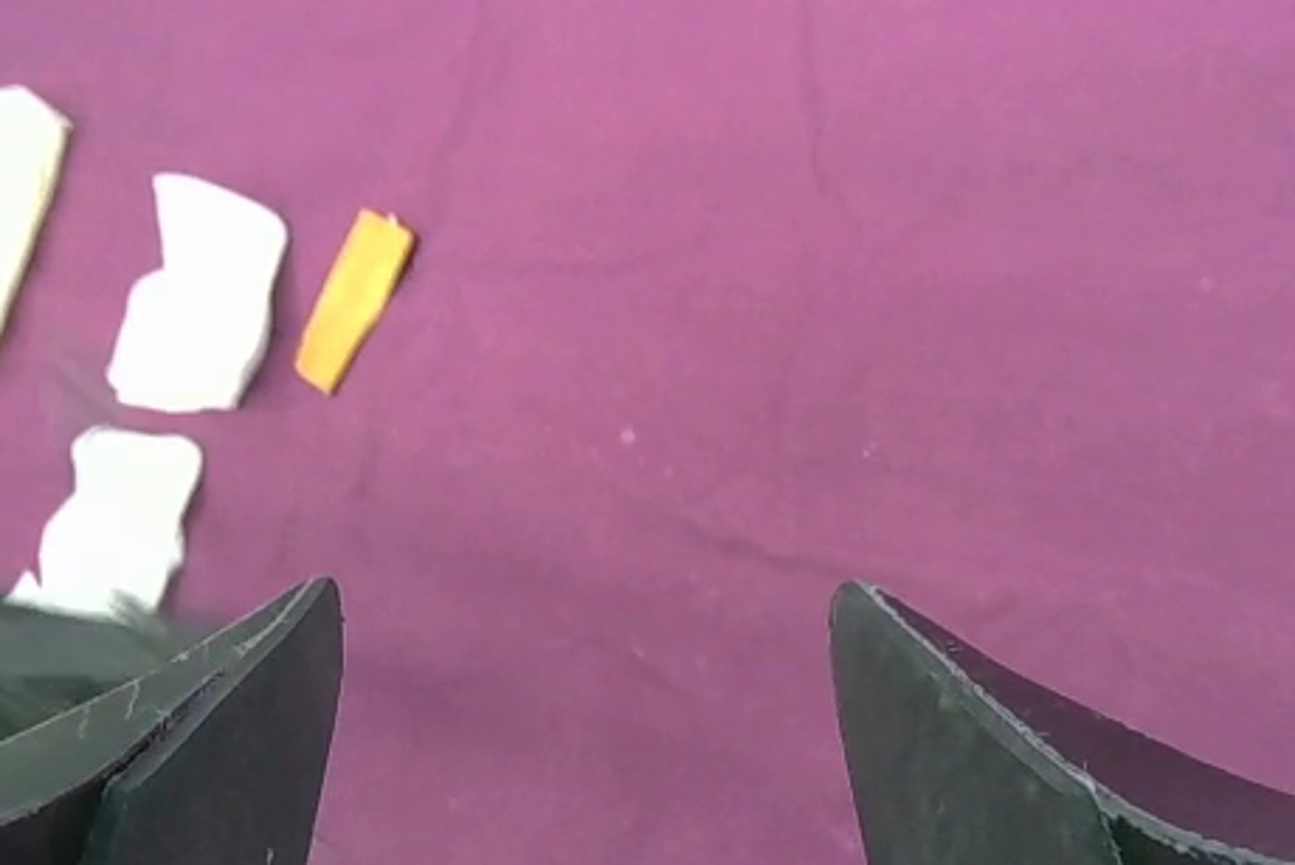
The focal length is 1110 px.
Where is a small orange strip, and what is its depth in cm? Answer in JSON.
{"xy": [375, 254], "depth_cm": 34.8}
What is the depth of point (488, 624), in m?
0.311
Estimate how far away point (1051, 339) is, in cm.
25.1
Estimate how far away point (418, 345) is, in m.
0.338
